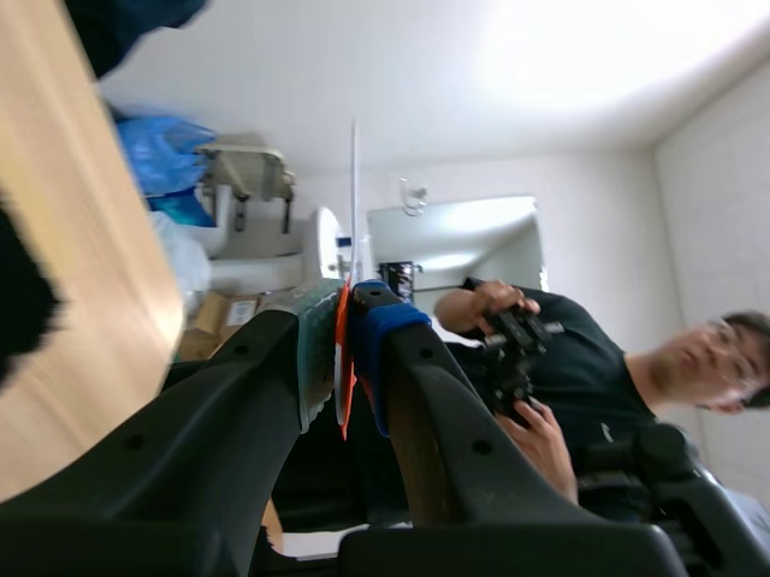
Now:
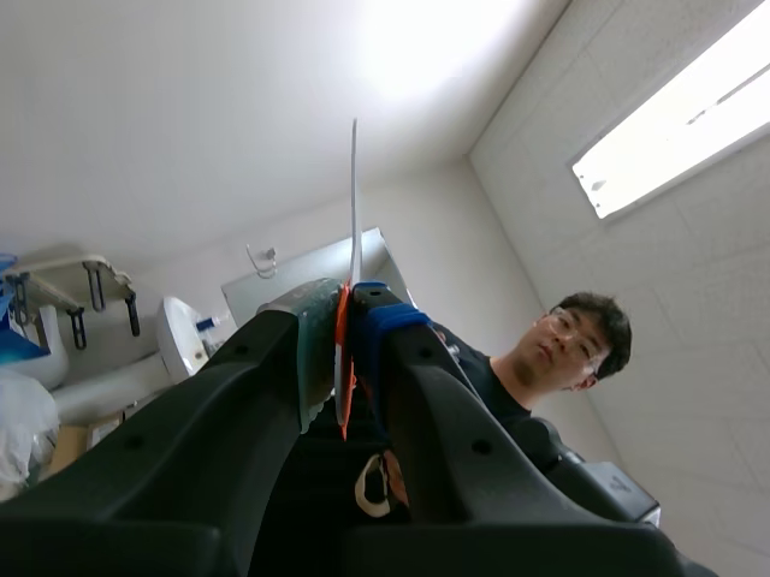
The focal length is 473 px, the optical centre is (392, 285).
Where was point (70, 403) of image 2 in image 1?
[220, 274]
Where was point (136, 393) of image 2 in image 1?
[272, 284]
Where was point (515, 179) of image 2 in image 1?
[703, 183]
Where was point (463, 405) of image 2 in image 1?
on the gripper
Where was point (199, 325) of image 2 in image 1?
[339, 240]
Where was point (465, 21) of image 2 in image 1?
out of view
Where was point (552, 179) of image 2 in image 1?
[752, 192]
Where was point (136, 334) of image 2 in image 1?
[286, 233]
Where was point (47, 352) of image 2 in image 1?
[214, 225]
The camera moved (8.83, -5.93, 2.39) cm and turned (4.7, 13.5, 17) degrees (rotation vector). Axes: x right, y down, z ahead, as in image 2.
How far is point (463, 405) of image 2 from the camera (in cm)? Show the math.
Same point in image 1: it moves with the camera, so can't triangulate
Estimated depth ≈ 7.3 cm
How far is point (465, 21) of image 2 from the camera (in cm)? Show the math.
Same point in image 1: out of view, so can't triangulate
Estimated depth ≈ 147.9 cm
